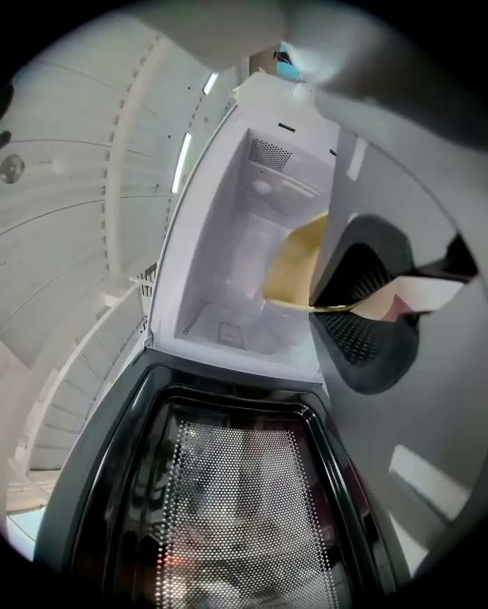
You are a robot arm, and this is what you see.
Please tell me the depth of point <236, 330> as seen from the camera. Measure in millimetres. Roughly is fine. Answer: 333 millimeters.
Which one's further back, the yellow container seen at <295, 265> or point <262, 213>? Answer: Point <262, 213> is deeper.
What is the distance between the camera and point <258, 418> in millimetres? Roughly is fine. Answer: I'd estimate 122 millimeters.
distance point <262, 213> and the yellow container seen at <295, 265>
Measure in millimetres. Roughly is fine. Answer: About 247 millimeters apart.
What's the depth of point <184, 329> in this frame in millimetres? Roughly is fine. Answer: 184 millimeters or so.
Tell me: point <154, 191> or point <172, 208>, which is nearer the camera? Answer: Point <154, 191> is the nearer one.
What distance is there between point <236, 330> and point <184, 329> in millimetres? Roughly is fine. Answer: Somewhere around 165 millimeters.
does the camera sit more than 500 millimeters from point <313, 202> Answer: No.
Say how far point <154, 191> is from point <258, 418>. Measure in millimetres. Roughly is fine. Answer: roughly 3589 millimeters
